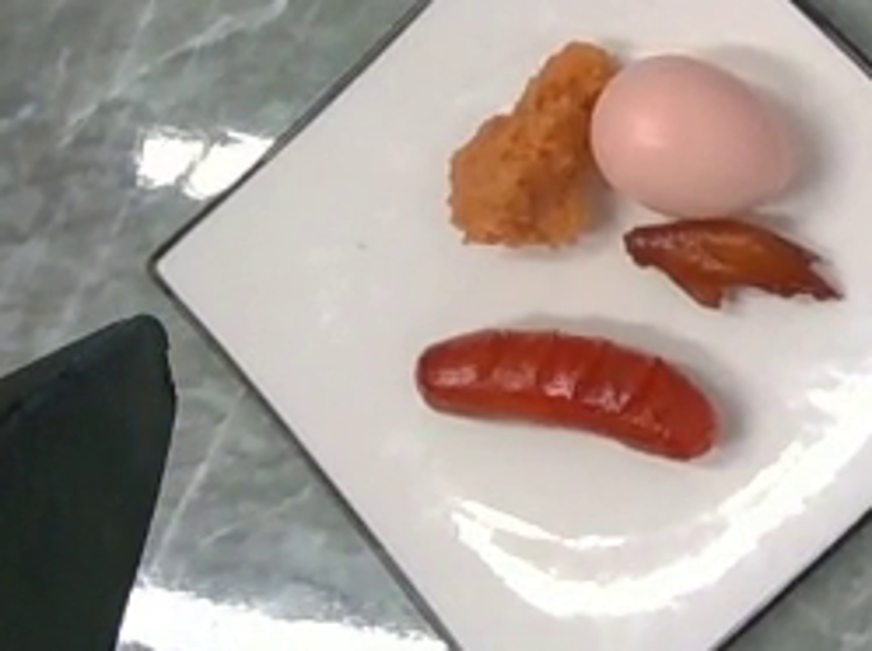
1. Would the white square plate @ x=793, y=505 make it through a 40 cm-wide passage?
Yes.
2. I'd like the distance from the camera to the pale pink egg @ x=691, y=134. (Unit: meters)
Approximately 0.394 m.
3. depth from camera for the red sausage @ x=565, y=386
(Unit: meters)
Approximately 0.408 m.
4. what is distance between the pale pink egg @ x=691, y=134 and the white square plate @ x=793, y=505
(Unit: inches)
Approximately 4.5 in.
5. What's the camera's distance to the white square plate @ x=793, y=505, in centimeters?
Approximately 40.5 cm.
